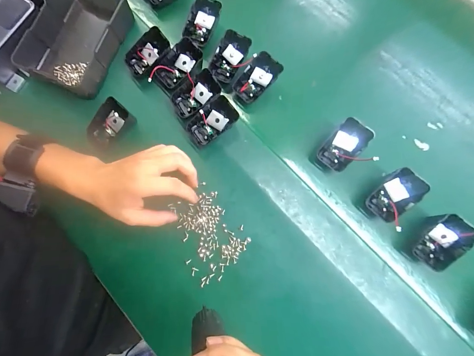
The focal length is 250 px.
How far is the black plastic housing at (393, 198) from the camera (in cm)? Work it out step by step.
Edge pixels: (414, 172), (373, 216)
Actual span ≈ 7.9 cm
Span in the image = √((414 - 373)² + (216 - 172)²) = 60 px
Depth = focal length · actual span / span in the image = 250 · 7.9 / 60 = 32.9 cm
